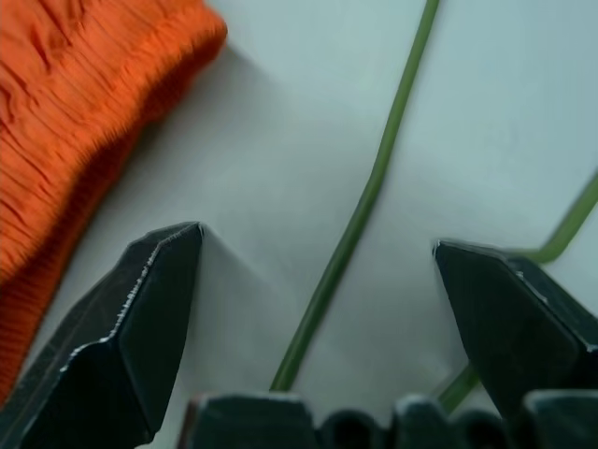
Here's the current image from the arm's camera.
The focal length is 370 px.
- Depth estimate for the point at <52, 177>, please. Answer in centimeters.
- Its depth is about 8.8 cm.
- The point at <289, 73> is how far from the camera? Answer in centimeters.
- 11.3 cm, roughly.
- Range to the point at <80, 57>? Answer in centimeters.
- 9.4 cm from the camera.
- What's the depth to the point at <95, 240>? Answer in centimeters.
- Depth: 10.0 cm.
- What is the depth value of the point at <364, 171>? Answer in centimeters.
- That's 10.7 cm.
